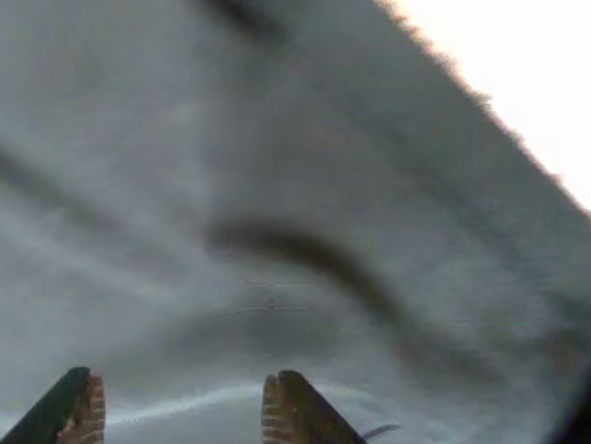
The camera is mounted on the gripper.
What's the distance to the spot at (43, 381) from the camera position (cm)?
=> 19.2 centimetres
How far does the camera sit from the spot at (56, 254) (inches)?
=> 6.1 inches
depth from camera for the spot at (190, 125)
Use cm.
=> 12.6 centimetres
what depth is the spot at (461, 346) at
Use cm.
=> 15.5 centimetres
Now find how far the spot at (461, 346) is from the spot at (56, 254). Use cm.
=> 10.1 centimetres
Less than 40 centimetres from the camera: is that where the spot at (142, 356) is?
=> yes
